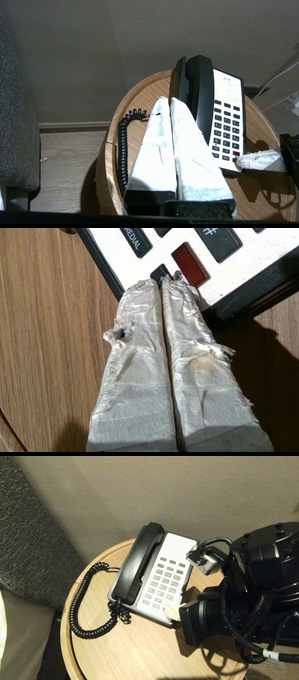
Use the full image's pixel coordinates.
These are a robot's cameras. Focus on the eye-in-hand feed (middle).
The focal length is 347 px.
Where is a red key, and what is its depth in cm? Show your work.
Location: (190, 265)
Endpoints: (178, 248), (201, 284)
Span in pixels = sqrt((201 - 178)^2 + (284 - 248)^2) = 43 px
Real span: about 1.5 cm
Depth = focal length * real span / span in pixels = 347 * 1.5 / 43 = 12.1 cm
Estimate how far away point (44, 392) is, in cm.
22.6
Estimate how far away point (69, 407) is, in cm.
21.5
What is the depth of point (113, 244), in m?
0.140
